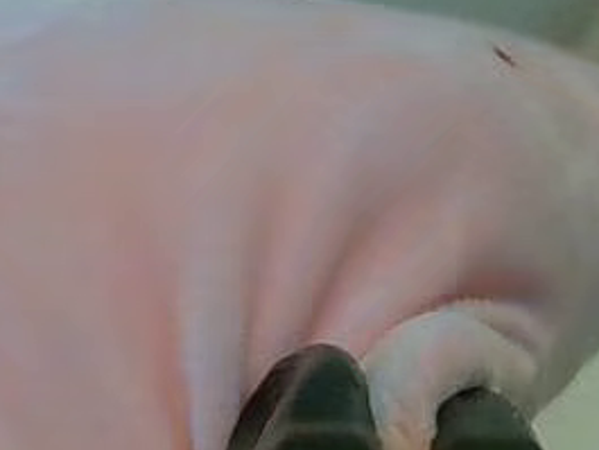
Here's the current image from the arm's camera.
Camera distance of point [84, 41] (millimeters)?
155 millimeters
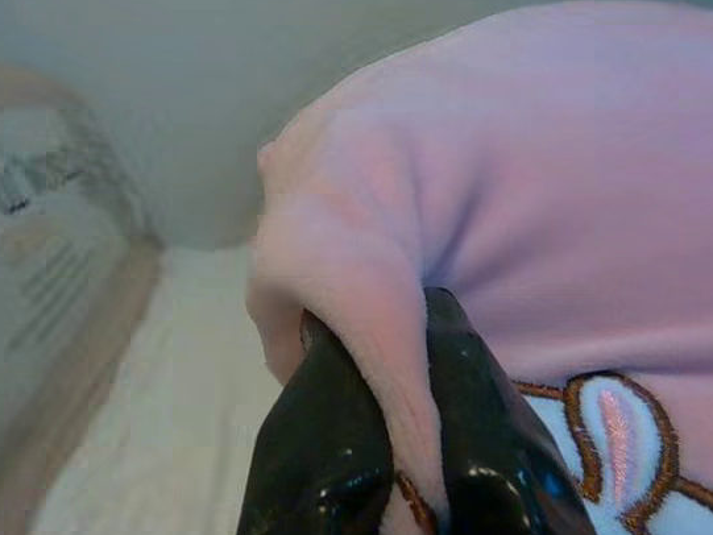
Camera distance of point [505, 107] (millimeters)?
117 millimeters
